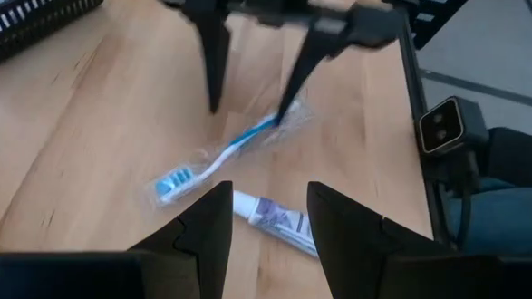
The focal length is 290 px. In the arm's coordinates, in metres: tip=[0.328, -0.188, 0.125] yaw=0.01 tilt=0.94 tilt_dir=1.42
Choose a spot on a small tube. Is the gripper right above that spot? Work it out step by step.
Small tube: pixel (284, 223)
Where the gripper would land: (223, 263)
Gap right in the picture ≈ 0.040 m
Gap up in the picture ≈ 0.025 m
Picture right, in the arm's axes = (cos(yaw), sin(yaw)) = (cos(0.01), sin(0.01)) = (1.000, 0.010)
Picture up, in the arm's axes = (-sin(yaw), cos(yaw)) = (-0.010, 1.000)
Move = gap right * picture right + gap up * picture up = 0.040 * (1.000, 0.010) + 0.025 * (-0.010, 1.000) = (0.040, 0.025) m
Target = tip + move = (0.328, -0.188) + (0.040, 0.025) = (0.368, -0.163) m
Length of the move = sqrt(0.040^2 + 0.025^2) = 0.047 m
Lined up (within 0.02 m)? 0.047 >= 0.02, so no
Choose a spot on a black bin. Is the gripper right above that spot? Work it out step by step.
Black bin: pixel (42, 10)
Where the gripper would land: (223, 263)
Gap right in the picture ≈ -0.176 m
Gap up in the picture ≈ 0.197 m
Picture right, in the arm's axes = (cos(yaw), sin(yaw)) = (cos(0.01), sin(0.01)) = (1.000, 0.010)
Picture up, in the arm's axes = (-sin(yaw), cos(yaw)) = (-0.010, 1.000)
Move = gap right * picture right + gap up * picture up = -0.176 * (1.000, 0.010) + 0.197 * (-0.010, 1.000) = (-0.178, 0.195) m
Target = tip + move = (0.328, -0.188) + (-0.178, 0.195) = (0.150, 0.007) m
Length of the move = sqrt((-0.178)^2 + 0.195^2) = 0.264 m
Lined up (within 0.02 m)? 0.264 >= 0.02, so no
